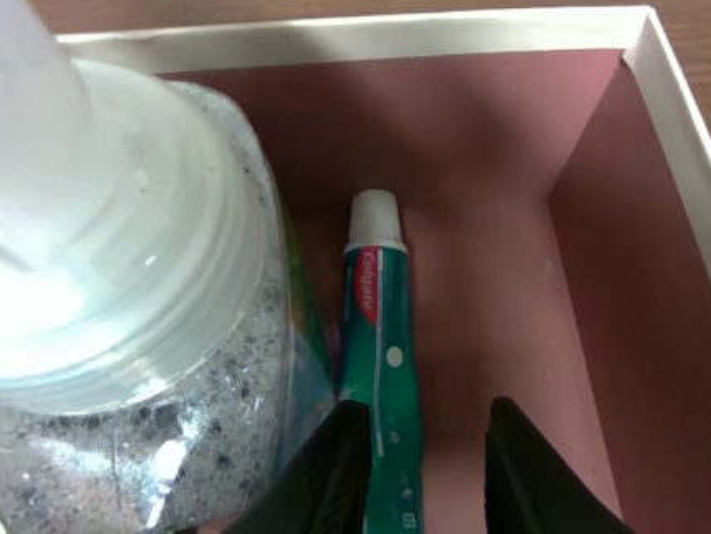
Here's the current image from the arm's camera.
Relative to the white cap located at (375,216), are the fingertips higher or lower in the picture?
lower

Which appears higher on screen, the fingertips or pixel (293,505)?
the fingertips

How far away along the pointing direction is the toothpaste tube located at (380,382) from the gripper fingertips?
51 mm

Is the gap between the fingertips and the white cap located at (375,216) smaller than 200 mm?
yes

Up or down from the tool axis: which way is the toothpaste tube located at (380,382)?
down

